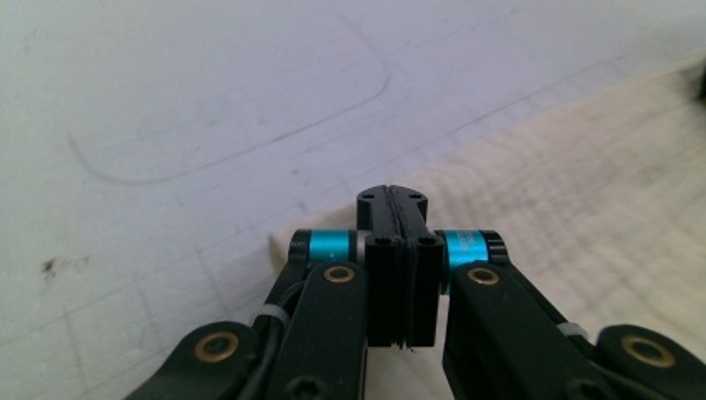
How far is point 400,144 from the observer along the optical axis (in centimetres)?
16.4

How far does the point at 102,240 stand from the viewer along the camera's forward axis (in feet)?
0.39

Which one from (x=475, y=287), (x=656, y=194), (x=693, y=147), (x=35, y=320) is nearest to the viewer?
(x=475, y=287)

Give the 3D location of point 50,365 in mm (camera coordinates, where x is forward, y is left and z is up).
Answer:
(99, 83, -46)

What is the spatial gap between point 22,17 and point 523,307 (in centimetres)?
23.9

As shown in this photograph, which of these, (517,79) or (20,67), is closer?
(20,67)

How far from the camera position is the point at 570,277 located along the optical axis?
0.14 meters

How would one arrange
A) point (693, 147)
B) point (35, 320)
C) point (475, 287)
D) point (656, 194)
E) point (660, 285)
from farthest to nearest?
1. point (693, 147)
2. point (656, 194)
3. point (660, 285)
4. point (35, 320)
5. point (475, 287)

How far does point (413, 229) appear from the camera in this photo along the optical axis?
8.5cm

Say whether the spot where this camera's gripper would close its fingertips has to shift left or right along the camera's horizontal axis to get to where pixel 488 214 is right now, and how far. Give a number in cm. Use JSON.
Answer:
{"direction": "right", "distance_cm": 4.7}

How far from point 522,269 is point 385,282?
0.08m

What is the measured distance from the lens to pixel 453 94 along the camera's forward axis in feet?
0.62

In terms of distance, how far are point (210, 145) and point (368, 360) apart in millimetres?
102

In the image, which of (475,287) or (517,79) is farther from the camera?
(517,79)

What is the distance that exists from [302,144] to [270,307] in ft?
0.32

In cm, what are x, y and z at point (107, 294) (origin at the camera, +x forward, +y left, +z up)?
(11.1, 7.6, -2.9)

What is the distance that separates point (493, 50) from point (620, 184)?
0.343ft

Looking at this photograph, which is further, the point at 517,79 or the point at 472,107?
the point at 517,79

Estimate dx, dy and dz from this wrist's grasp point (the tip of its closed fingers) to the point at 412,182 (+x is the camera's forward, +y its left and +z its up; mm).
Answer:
(39, -15, 15)

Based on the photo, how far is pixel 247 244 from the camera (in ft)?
0.41

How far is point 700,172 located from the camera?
0.19m

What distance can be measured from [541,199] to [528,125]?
4.6cm

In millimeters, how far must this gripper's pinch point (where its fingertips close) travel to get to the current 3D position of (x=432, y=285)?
37

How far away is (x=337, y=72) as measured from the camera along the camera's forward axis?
184 millimetres

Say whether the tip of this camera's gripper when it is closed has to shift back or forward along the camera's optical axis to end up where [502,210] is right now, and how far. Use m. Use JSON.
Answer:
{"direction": "forward", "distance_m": 0.040}

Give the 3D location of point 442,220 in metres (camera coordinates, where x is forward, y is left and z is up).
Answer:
(0.135, -0.033, -0.008)

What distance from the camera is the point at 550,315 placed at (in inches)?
2.61
